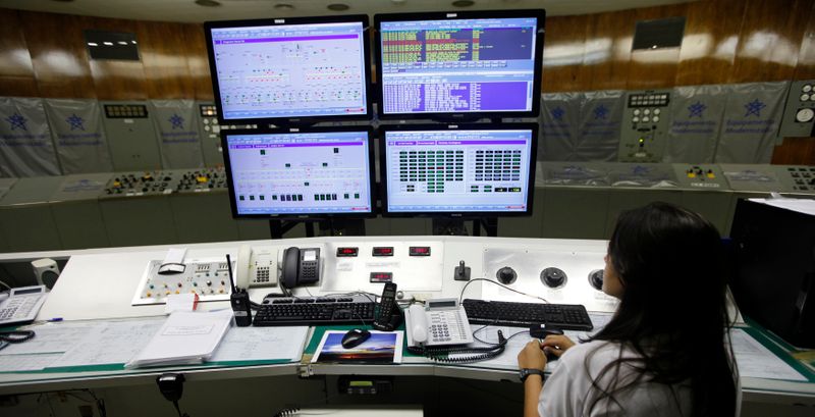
[INFO] est. distance the spot at pixel 62,314 to the black keyboard at pixel 528,314: 1.55 metres
[INFO] the computer monitor at pixel 459,64 z distance from camera: 1.57 metres
[INFO] camera range to the black keyboard at pixel 528,314: 1.37 metres
[INFO] 3D distance between the computer monitor at pixel 459,64 and the spot at pixel 433,253: 0.70 metres
[INFO] measured depth of the spot at pixel 634,264: 0.87 metres
